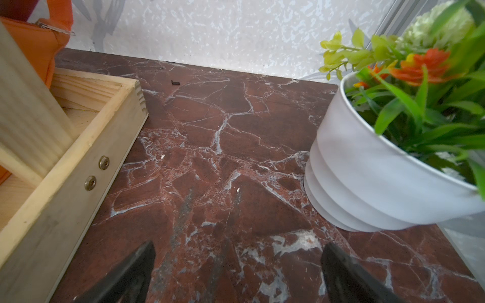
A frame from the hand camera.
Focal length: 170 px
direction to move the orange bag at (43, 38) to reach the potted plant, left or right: right
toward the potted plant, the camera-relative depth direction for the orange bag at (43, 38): closer
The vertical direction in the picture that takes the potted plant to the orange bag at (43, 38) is up.
